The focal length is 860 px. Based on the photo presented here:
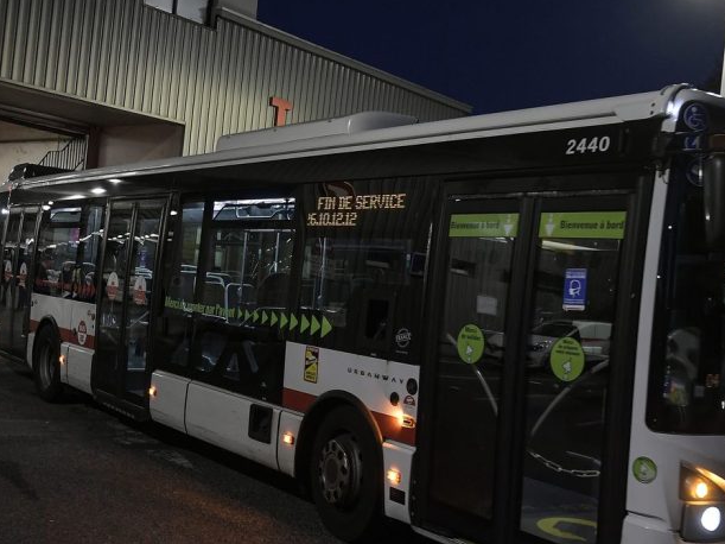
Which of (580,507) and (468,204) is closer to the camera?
(580,507)

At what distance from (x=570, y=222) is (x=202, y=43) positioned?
1650cm

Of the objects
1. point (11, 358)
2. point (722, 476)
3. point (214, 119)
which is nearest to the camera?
point (722, 476)

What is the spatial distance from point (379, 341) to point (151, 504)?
7.54 feet

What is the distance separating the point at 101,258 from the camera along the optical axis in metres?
9.78

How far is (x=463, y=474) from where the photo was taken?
5.15 m

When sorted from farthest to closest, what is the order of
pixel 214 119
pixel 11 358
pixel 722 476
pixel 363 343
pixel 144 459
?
pixel 214 119
pixel 11 358
pixel 144 459
pixel 363 343
pixel 722 476

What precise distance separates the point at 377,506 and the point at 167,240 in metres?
3.94

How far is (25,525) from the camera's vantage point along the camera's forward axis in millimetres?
5969

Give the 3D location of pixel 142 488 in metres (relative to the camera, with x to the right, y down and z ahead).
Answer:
(-1.79, 1.77, 7.12)

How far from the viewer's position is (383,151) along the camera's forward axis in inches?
246

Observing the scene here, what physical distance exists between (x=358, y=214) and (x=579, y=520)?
2.81 m

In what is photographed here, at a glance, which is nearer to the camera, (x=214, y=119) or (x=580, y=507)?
(x=580, y=507)

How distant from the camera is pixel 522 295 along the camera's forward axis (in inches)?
192

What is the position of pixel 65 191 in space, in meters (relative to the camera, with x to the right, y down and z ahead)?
(-3.79, -1.02, 11.25)

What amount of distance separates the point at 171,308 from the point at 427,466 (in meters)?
3.84

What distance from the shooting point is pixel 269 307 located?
7.04 meters

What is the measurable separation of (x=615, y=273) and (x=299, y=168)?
332 cm

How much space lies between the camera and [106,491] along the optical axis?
6.96m

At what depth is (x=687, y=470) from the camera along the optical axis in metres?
4.01

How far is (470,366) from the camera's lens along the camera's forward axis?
17.0 ft

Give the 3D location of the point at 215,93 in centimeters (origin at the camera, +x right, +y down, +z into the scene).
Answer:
(-337, -411, 2005)

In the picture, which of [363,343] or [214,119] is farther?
[214,119]
